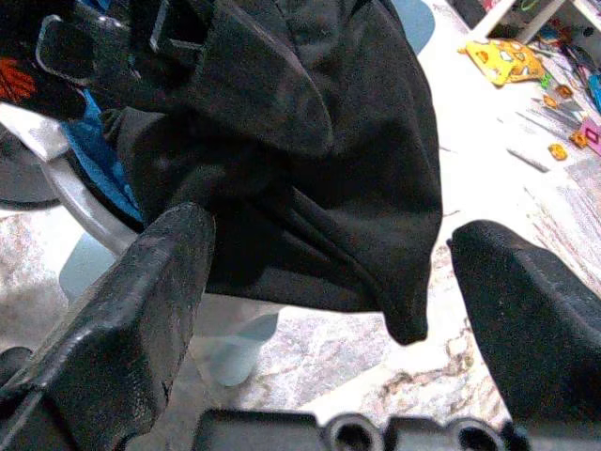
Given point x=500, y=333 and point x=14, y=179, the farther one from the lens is point x=14, y=179.
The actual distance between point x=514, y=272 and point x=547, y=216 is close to 150.2 cm.
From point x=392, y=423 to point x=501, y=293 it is 4.1 cm.
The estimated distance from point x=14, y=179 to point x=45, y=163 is 66.2 cm.
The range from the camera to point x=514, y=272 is 7.6 cm.
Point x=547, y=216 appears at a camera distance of 132.8 cm.
